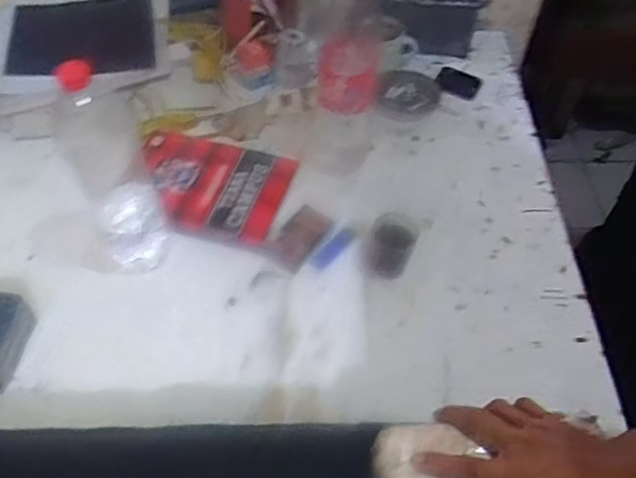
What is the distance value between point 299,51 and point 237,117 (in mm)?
168

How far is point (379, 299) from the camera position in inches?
31.75

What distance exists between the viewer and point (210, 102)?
1.036 meters

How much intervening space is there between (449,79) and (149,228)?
0.570 meters

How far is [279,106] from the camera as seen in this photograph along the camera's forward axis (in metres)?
1.008

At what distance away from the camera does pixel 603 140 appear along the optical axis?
1939 mm

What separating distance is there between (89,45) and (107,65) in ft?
0.155

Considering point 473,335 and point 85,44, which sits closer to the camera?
point 473,335

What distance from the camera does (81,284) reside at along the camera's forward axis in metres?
0.820

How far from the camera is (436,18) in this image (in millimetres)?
1026

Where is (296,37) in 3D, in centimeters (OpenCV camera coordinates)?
(-3.7, -34.2, 101.7)

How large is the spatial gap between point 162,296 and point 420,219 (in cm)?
37.9

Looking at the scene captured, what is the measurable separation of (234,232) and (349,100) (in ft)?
0.834

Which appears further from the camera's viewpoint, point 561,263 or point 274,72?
point 274,72

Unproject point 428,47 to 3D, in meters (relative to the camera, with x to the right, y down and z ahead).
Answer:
(0.195, -0.338, 1.056)

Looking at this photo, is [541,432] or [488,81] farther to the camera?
[488,81]

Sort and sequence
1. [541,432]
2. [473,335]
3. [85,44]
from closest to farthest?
[541,432] → [473,335] → [85,44]

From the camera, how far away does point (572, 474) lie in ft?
1.600

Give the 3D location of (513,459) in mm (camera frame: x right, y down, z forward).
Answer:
(167, 188, 512)

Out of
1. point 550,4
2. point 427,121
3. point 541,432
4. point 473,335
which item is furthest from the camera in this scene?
point 550,4

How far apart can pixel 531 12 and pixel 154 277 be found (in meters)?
0.816

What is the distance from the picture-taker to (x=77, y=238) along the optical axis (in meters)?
0.835

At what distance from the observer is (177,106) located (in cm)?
101.4
